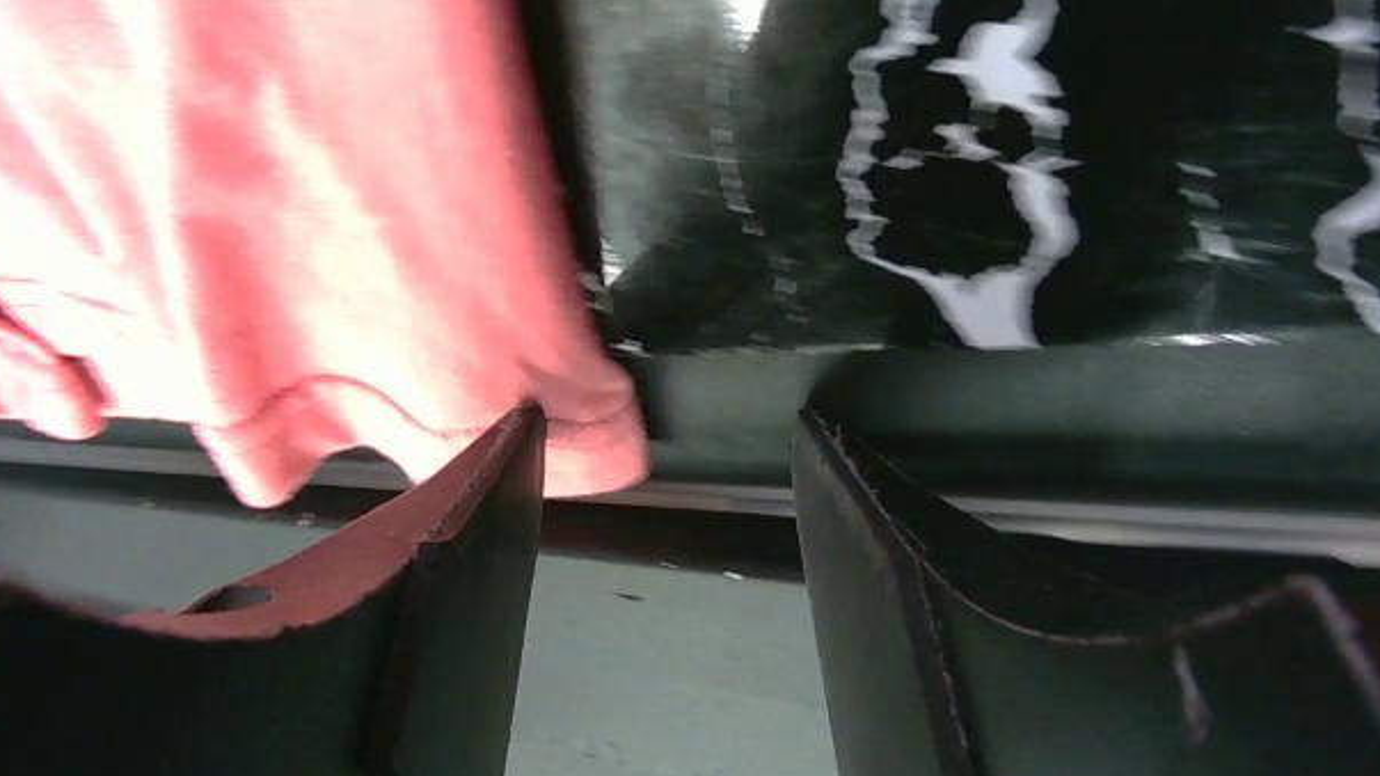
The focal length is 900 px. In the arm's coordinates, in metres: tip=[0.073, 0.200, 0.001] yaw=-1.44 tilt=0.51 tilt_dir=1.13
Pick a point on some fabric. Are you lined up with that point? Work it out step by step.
Fabric: pixel (248, 184)
Going straight down, the gripper lands at: (666, 435)
Offset right in the image: about -0.059 m
Offset up in the image: about 0.043 m
Image right, in the arm's axes = (cos(yaw), sin(yaw)) = (cos(-1.44), sin(-1.44)) = (0.130, -0.991)
Image up, in the arm's axes = (-sin(yaw), cos(yaw)) = (0.991, 0.130)
Move = offset right * image right + offset up * image up = -0.059 * (0.130, -0.991) + 0.043 * (0.991, 0.130) = (0.035, 0.064) m
Target = tip + move = (0.073, 0.200) + (0.035, 0.064) = (0.108, 0.264) m
Length of the move = sqrt(0.035^2 + 0.064^2) = 0.073 m
Lined up (within 0.02 m)? 0.073 >= 0.02, so no
